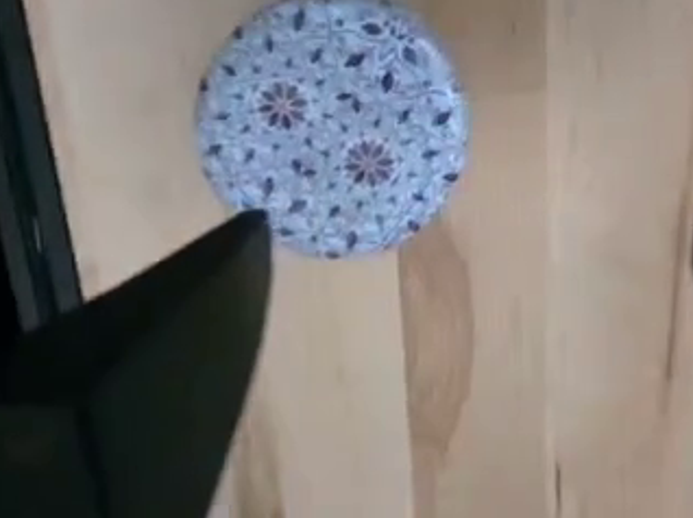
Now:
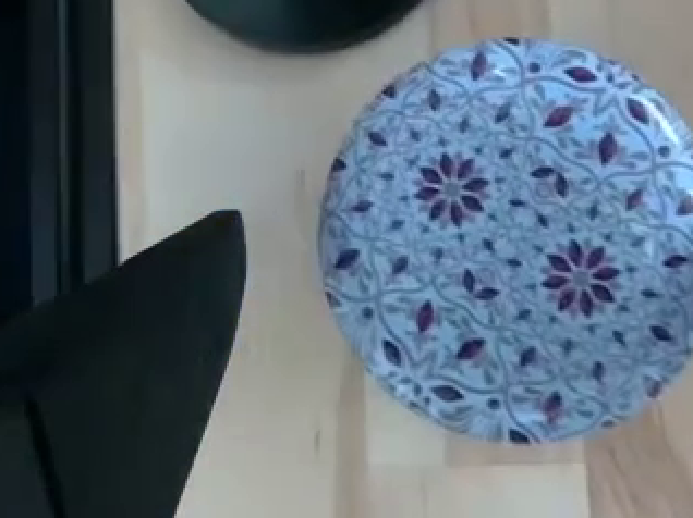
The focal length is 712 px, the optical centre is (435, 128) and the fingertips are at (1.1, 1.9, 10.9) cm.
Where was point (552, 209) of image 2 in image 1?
[350, 120]
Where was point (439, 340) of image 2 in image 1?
[277, 201]
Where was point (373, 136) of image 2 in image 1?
[226, 68]
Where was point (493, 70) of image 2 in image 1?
[310, 24]
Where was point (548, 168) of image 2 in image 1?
[347, 94]
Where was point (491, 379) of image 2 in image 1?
[311, 224]
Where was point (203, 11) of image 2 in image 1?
out of view
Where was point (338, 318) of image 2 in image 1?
[212, 186]
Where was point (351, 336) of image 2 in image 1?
[221, 197]
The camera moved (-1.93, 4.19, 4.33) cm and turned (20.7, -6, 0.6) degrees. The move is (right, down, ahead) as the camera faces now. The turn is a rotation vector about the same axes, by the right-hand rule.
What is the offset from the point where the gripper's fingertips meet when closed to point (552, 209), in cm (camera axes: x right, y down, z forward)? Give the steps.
Match in image 1: (350, 120)
Lens distortion: small
Without the rotation = (350, 120) rotated by (-20.7, 6, -0.6) degrees = (424, 388)
Shift in y = 388 − 209 = 179 px
Pixels from centre = 388 − 128 = 260 px
Depth = (focal length × move down − pixels from centre × move ahead) / shift = (712 × 4.19 − 260 × 4.33) / 179 = (2983.28 − 1125.8) / 179 = 1857.48 / 179 = 10.4 cm
Right of the camera = (x − centre x) × depth / focal length = (552 − 435) × 10.4 / 712 = 1.7 cm
Down from the camera = (y − centre y) × depth / focal length = (209 − 128) × 10.4 / 712 = 1.2 cm
From the fingertips = (right, down, depth) − fingertips = (1.7, 1.2, 10.4) − (1.1, 1.9, 10.9) = (0.6, -0.7, -0.5) cm
Is that point where the fingertips would close? yes
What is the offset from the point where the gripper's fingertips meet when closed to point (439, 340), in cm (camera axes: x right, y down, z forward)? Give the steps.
Match in image 1: (277, 201)
Lens distortion: small
Without the rotation = (277, 201) rotated by (-20.7, 6, -0.6) degrees = (344, 481)
Shift in y = 481 − 340 = 141 px
Pixels from centre = 481 − 128 = 353 px
Depth = (focal length × move down − pixels from centre × move ahead) / shift = (712 × 4.19 − 353 × 4.33) / 141 = (2983.28 − 1528.49) / 141 = 1454.79 / 141 = 10.3 cm
Right of the camera = (x − centre x) × depth / focal length = (439 − 435) × 10.3 / 712 = 0.1 cm
Down from the camera = (y − centre y) × depth / focal length = (340 − 128) × 10.3 / 712 = 3.1 cm
From the fingertips = (right, down, depth) − fingertips = (0.1, 3.1, 10.3) − (1.1, 1.9, 10.9) = (-1.0, 1.2, -0.6) cm
Is that point where the fingertips would close? yes
